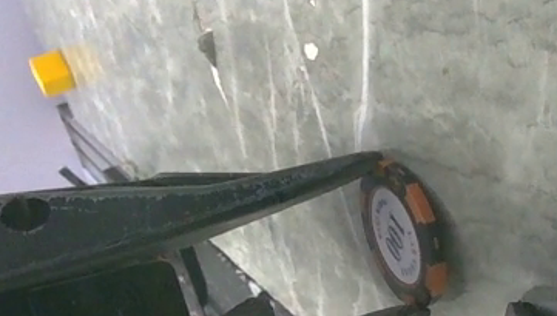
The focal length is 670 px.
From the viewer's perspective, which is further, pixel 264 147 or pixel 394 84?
pixel 264 147

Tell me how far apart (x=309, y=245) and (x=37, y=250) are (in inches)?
4.65

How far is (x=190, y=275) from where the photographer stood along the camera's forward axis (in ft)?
1.498

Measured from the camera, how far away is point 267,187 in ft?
0.536

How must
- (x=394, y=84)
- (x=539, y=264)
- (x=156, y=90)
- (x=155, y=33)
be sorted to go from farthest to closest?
(x=156, y=90) → (x=155, y=33) → (x=394, y=84) → (x=539, y=264)

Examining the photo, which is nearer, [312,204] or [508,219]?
[508,219]

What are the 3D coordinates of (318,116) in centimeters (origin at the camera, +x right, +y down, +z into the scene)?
(1.2, -1.2, 20.0)

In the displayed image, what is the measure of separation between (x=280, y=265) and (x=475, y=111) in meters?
0.182

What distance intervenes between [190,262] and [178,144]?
107 mm

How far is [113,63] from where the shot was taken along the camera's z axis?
0.439 metres

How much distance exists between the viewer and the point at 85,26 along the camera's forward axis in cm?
47.2

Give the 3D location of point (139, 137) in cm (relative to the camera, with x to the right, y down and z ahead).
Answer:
(-8.8, -1.2, 46.6)

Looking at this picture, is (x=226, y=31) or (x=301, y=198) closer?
(x=301, y=198)

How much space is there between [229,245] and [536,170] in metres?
0.265

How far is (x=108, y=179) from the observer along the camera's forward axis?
0.629 m

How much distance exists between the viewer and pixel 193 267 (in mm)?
454

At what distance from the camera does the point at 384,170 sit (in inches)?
6.60

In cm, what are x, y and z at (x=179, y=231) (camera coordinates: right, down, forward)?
(-2.2, 1.7, 16.1)

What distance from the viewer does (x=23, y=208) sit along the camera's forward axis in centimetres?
15.6

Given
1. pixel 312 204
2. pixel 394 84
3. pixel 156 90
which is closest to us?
pixel 394 84

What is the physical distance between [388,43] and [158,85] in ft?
0.743

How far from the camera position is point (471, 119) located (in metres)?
0.132

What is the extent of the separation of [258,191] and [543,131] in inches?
2.83
